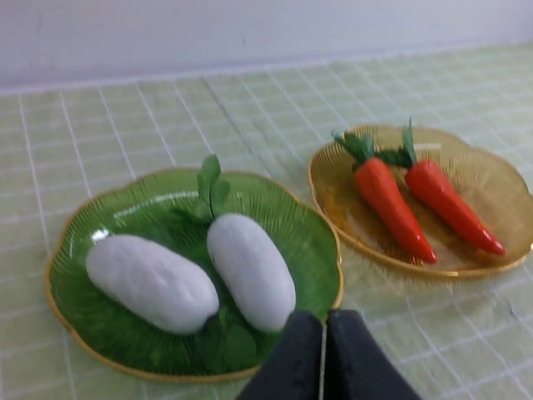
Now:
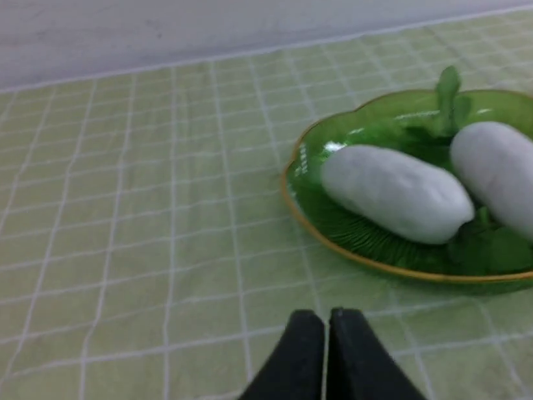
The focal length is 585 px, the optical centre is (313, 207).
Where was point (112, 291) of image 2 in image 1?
out of view
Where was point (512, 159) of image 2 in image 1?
[250, 260]
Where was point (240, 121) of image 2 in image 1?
[6, 183]
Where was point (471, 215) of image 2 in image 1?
[215, 310]
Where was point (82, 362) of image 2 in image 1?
out of view
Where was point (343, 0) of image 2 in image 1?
[119, 47]
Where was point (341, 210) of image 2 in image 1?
[105, 295]
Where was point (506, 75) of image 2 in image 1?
[266, 143]
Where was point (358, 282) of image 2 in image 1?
[115, 373]
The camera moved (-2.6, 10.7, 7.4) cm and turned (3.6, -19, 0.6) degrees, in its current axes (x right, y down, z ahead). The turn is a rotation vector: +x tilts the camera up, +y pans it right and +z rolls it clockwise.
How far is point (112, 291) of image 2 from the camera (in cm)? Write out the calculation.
In image 1: out of view, so can't triangulate
Depth by eye ≈ 40.9 cm
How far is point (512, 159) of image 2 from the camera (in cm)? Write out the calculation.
In image 1: (250, 260)
Lens distortion: small
With the camera's turn undone = (250, 260) rotated by (-3.6, 19, -0.6) degrees = (448, 299)
Parallax in y = 299 - 159 = 140 px
Pixels from centre = 299 - 207 = 92 px
Depth = (focal length × move down - pixels from centre × move ahead) / parallax = (585 × 10.7 - 92 × 7.4) / 140 = (6259.5 - 680.8) / 140 = 5578.7 / 140 = 39.8 cm
